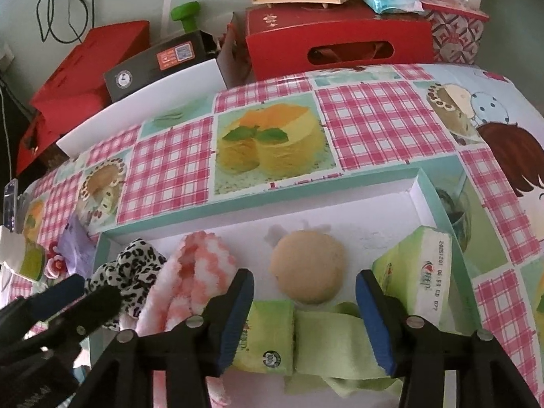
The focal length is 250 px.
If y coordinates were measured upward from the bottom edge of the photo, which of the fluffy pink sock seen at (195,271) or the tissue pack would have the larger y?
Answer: the fluffy pink sock
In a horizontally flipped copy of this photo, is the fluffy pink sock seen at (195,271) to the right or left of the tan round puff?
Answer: right
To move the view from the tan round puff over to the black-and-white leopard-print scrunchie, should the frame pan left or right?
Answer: left
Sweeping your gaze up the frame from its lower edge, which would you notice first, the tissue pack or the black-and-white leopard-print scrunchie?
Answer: the tissue pack
